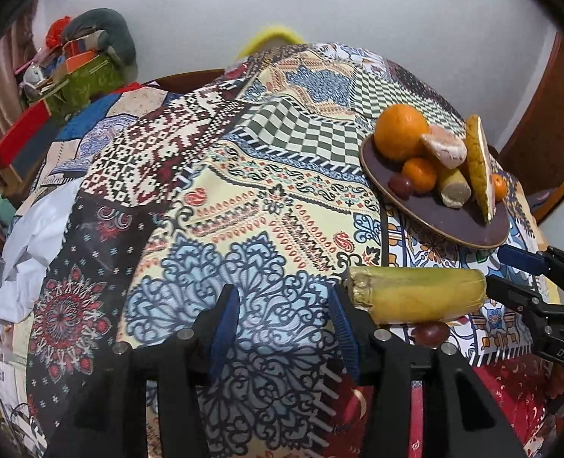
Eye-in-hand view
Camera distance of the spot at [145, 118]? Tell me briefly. The spot at [145, 118] sits 21.9 cm from the camera.
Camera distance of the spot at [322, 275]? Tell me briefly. The spot at [322, 275] sits 14.3 cm from the camera.
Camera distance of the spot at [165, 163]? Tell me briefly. The spot at [165, 163] sits 19.5 cm from the camera.
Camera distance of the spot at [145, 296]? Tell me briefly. The spot at [145, 296] sits 10.9 cm from the camera.
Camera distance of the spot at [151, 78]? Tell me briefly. The spot at [151, 78] sits 108.0 cm from the camera.
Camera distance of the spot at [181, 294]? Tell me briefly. The spot at [181, 294] sits 11.5 cm from the camera.
